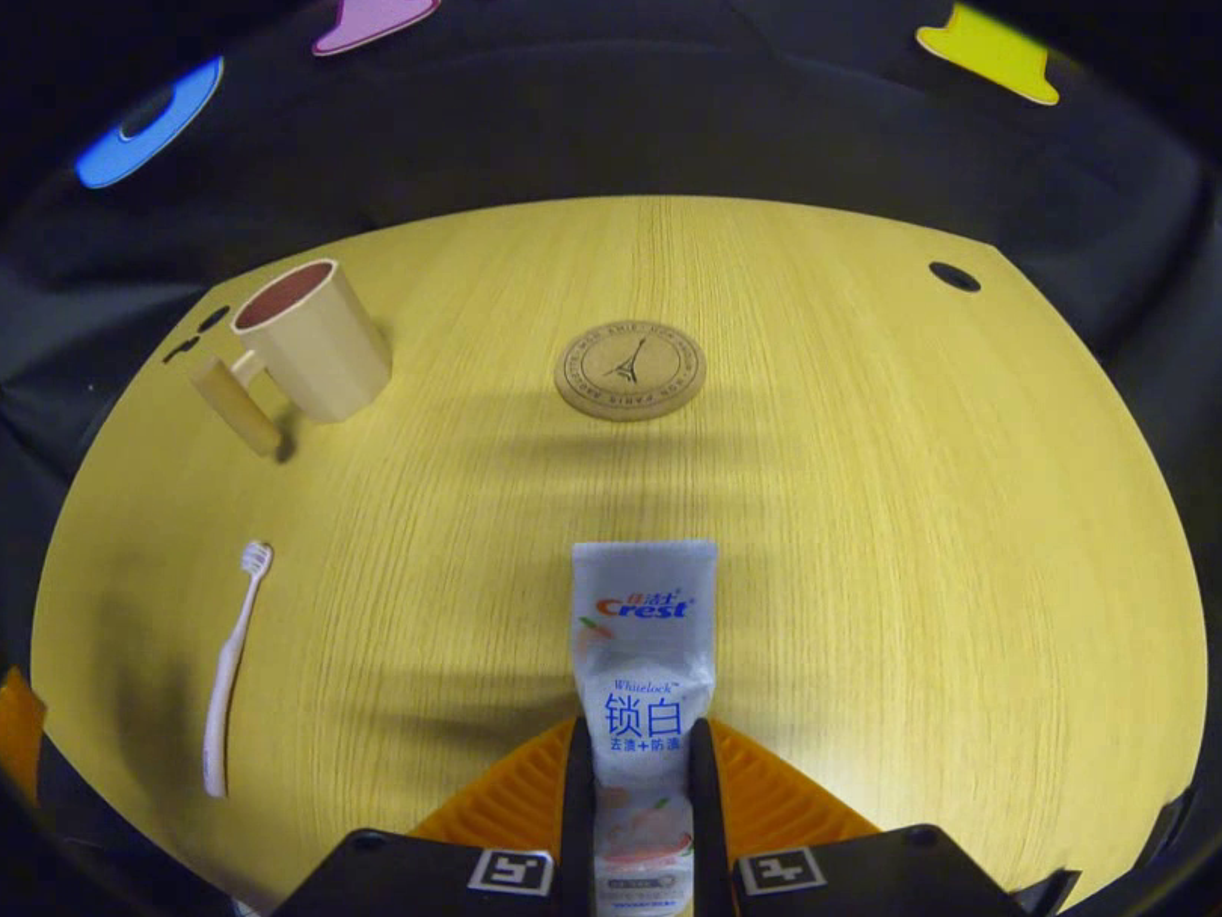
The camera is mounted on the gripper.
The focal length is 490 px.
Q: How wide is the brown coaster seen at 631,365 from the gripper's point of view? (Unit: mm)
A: 89 mm.
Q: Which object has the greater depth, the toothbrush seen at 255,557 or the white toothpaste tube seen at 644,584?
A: The toothbrush.
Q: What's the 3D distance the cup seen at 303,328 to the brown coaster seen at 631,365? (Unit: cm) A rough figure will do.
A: 20 cm.
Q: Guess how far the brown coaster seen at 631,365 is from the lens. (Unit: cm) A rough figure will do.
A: 28 cm.
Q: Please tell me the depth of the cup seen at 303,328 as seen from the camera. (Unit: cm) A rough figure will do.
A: 20 cm.
